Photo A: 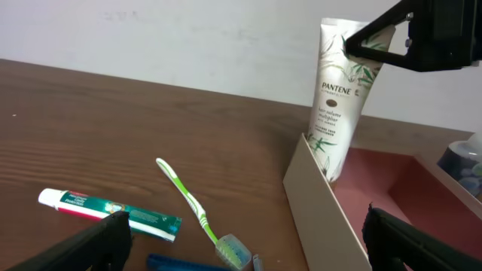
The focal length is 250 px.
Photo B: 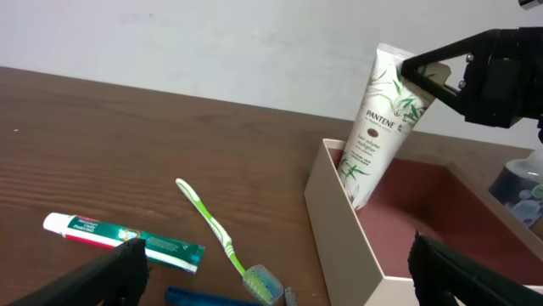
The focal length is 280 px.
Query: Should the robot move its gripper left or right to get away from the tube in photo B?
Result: right
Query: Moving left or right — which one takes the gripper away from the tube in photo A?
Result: left
